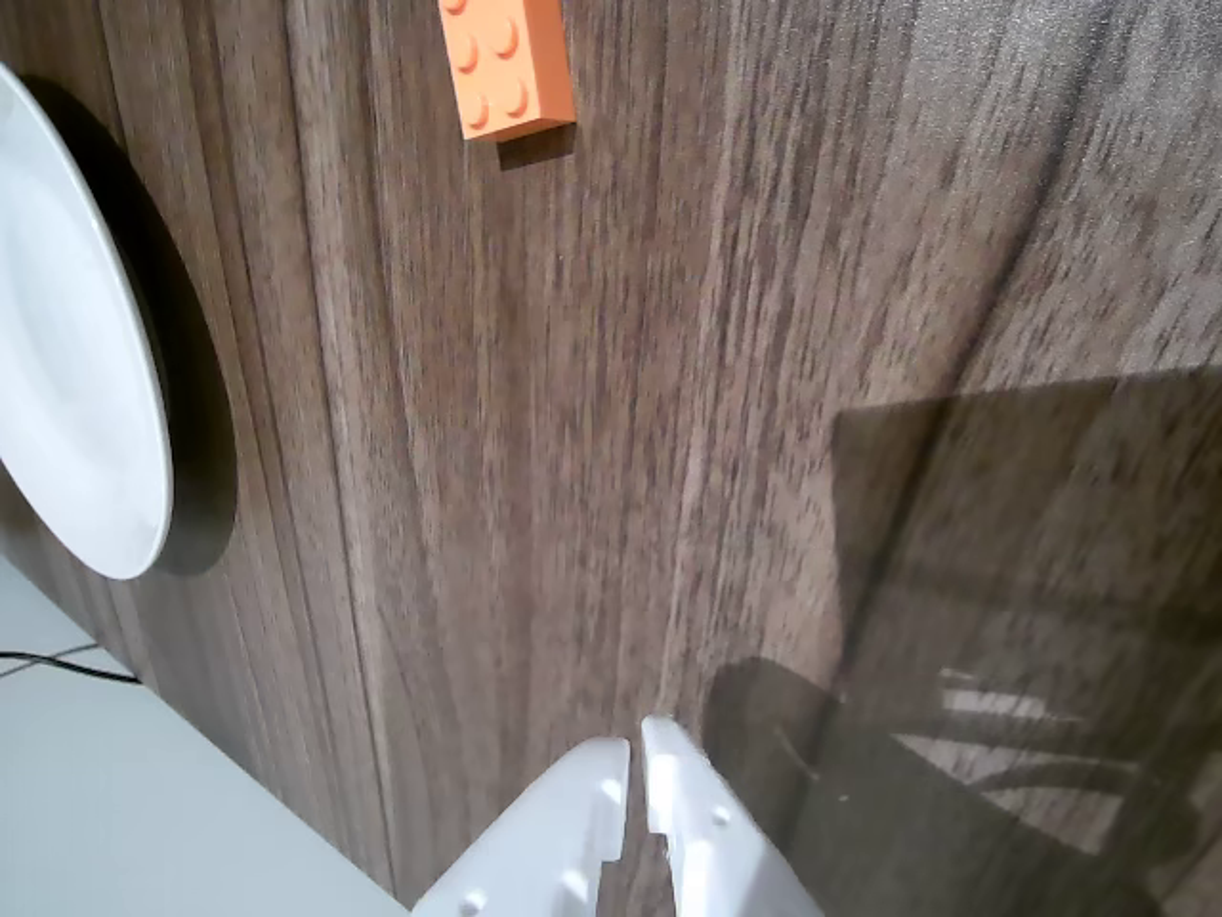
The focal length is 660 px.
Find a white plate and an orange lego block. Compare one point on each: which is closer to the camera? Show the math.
White plate: pixel (83, 415), depth ~ 27.3 cm
Orange lego block: pixel (503, 42), depth ~ 10.6 cm
Depths: 10.6 < 27.3
Answer: orange lego block
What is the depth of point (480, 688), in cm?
18.7
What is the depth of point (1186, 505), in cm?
8.3
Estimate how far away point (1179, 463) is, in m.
0.083
